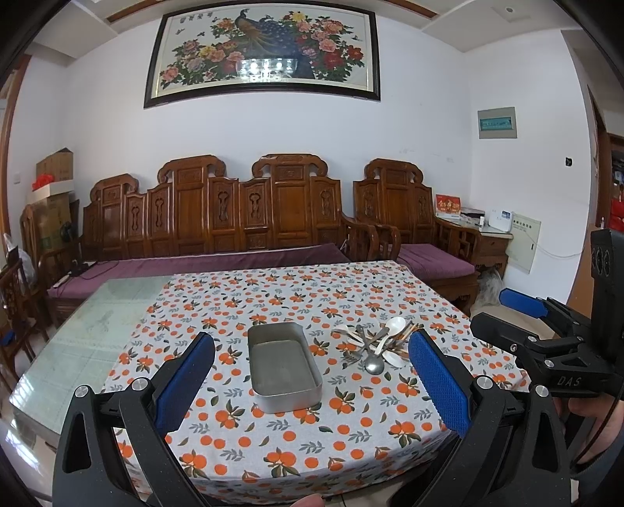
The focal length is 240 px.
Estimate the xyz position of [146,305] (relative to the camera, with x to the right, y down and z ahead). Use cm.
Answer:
(-55.9, 13.8, 66.7)

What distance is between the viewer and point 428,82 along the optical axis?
1484 mm

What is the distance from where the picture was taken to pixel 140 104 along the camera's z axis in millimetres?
1171

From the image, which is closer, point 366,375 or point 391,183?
point 366,375

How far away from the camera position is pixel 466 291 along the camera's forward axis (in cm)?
131.7

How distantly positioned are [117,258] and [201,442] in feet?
5.767

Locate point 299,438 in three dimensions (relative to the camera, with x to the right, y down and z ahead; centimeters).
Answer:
(-2.0, 28.1, 31.7)

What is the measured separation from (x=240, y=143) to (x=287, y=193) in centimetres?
50.7

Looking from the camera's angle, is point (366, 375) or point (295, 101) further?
point (295, 101)

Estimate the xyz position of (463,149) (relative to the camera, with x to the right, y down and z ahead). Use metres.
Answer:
(1.445, -1.098, 1.753)

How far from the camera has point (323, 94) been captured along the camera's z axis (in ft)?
4.735

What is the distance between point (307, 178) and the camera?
5.258 feet

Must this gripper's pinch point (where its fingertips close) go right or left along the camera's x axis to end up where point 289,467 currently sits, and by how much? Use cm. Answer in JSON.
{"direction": "left", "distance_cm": 3.3}

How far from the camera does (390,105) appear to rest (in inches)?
60.53

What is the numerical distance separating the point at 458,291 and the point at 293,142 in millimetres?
1490

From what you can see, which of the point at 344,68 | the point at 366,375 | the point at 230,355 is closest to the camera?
the point at 366,375

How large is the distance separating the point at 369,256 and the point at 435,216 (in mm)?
997

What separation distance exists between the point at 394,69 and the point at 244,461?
2.389 metres

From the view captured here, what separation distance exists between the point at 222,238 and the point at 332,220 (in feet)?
2.508

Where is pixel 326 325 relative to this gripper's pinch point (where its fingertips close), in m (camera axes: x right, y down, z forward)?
(0.040, 0.127, 0.495)

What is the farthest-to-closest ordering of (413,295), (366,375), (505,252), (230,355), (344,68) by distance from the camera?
1. (505,252)
2. (344,68)
3. (413,295)
4. (230,355)
5. (366,375)

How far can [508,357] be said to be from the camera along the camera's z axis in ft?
1.429

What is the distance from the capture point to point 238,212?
1547mm

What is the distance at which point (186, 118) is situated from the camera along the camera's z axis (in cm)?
132.0

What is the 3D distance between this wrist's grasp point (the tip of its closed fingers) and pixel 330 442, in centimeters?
30.8

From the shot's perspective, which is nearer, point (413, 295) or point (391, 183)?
point (413, 295)

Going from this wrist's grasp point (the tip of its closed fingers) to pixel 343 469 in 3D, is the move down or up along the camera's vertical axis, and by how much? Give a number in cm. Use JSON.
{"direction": "down", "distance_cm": 28.4}
